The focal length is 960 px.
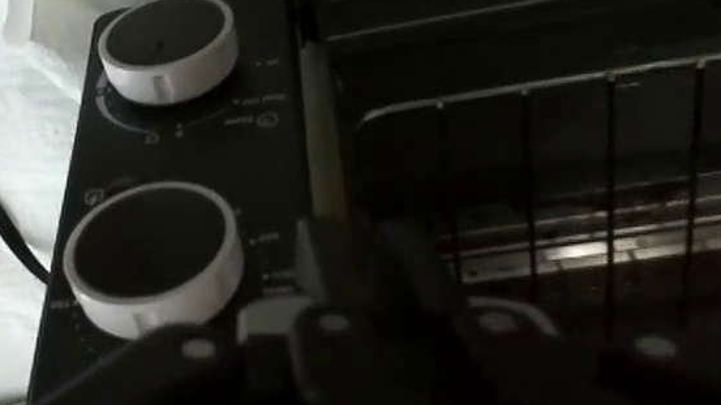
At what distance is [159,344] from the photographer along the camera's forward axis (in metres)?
0.12

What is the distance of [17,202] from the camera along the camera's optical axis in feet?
1.30

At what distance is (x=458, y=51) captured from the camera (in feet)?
0.99

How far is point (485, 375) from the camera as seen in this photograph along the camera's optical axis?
0.12m

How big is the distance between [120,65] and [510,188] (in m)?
0.13

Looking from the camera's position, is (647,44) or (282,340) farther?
(647,44)

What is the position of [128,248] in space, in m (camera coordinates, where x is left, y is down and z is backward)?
(0.055, 0.011, -0.222)

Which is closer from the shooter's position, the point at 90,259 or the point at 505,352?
the point at 505,352

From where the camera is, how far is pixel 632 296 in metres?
0.34

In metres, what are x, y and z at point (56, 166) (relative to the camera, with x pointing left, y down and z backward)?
(0.126, -0.015, -0.382)

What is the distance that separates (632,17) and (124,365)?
229mm

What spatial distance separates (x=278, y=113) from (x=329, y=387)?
0.580 feet

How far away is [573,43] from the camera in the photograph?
0.30m

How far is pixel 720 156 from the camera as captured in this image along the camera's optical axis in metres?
0.31

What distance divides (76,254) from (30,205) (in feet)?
0.62

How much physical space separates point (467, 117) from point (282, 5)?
73 millimetres

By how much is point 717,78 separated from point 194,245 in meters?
0.16

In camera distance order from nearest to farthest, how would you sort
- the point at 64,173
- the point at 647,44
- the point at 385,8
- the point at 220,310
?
the point at 220,310, the point at 647,44, the point at 385,8, the point at 64,173

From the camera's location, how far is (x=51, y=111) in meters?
0.37

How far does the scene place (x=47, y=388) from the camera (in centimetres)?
21.5

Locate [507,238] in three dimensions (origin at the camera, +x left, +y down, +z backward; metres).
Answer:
(-0.046, 0.012, -0.323)

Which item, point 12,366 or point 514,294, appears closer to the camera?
point 514,294

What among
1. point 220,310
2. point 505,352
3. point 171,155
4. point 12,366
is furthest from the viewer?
point 12,366
